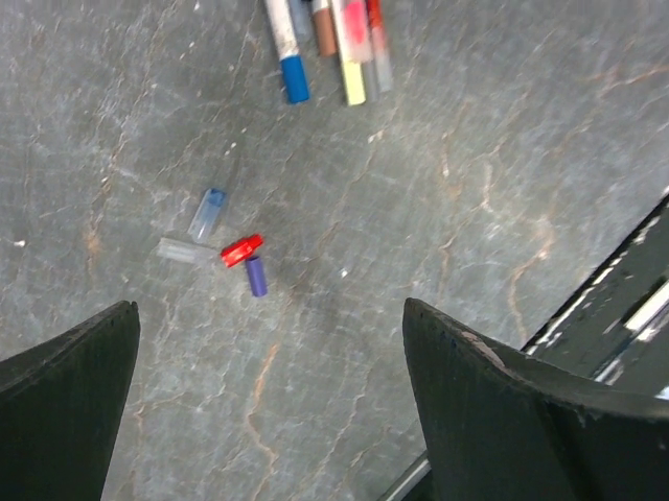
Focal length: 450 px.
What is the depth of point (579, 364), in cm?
38.0
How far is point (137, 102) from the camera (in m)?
0.334
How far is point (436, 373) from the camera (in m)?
0.116
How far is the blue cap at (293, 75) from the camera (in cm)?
30.3
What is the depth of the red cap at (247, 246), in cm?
34.0
